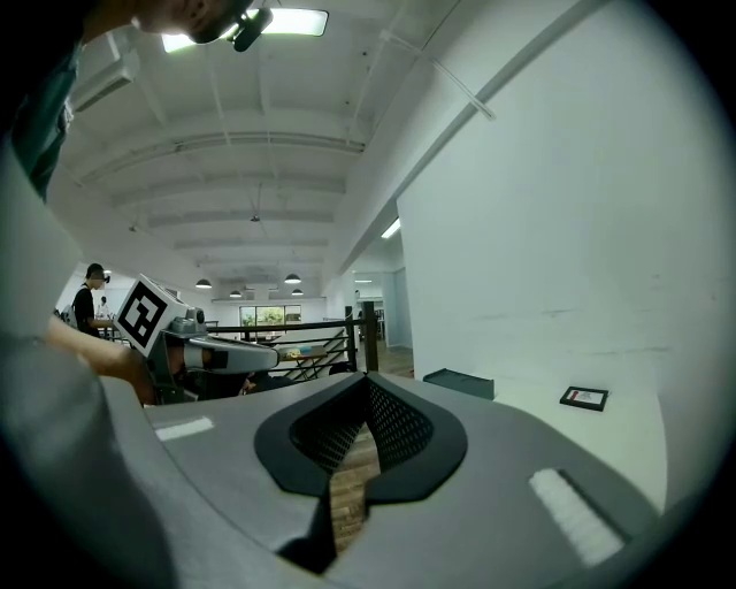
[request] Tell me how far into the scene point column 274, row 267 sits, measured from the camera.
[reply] approx. 531.7 cm
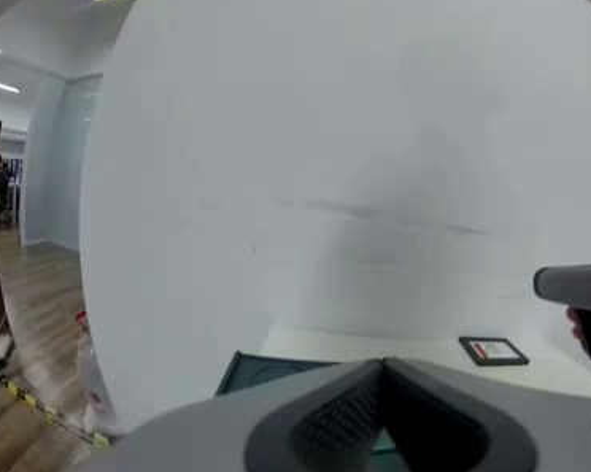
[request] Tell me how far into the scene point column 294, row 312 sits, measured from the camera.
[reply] approx. 53.4 cm
